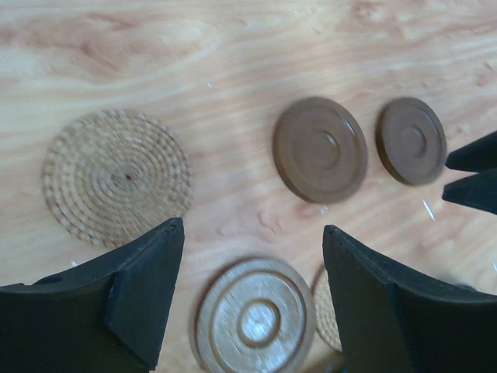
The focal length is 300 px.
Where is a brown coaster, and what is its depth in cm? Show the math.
Position in the image: (320, 151)
Opposite edges: (303, 100), (336, 201)
Span in pixels = √((336 - 303)² + (201 - 100)²) = 106 px
Physical span ≈ 10.6 cm
Distance = focal length · physical span / span in pixels = 300 · 10.6 / 106 = 30.0 cm
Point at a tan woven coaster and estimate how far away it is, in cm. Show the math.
Position in the image: (116, 176)
Opposite edges: (48, 207), (178, 143)
Span in pixels = √((178 - 48)² + (207 - 143)²) = 145 px
Physical span ≈ 10.5 cm
Distance = focal length · physical span / span in pixels = 300 · 10.5 / 145 = 21.7 cm
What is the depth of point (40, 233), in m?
0.210
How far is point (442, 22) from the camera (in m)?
0.430
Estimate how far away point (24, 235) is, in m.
0.206
